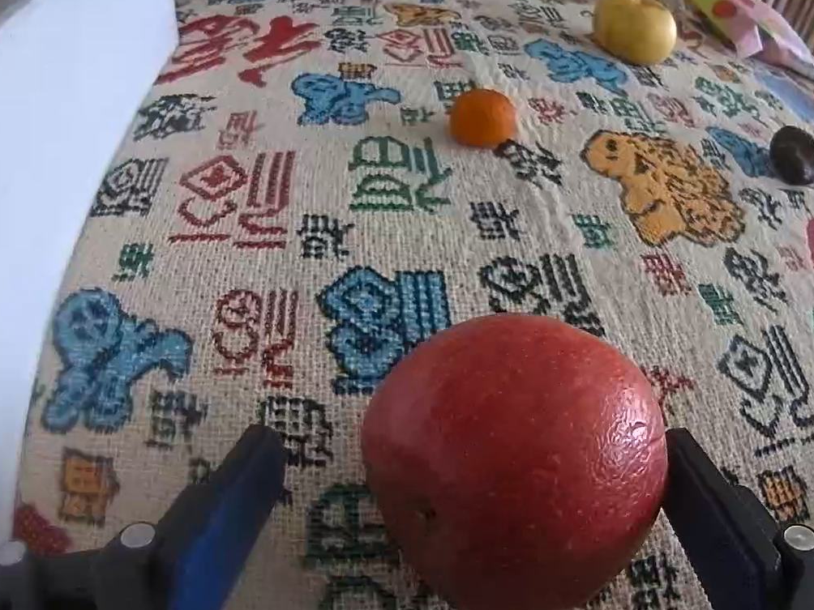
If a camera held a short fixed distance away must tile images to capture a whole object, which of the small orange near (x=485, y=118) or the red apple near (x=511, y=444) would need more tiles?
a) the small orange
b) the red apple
b) the red apple
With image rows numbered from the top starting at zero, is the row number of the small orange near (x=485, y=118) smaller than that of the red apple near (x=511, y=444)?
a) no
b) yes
b) yes
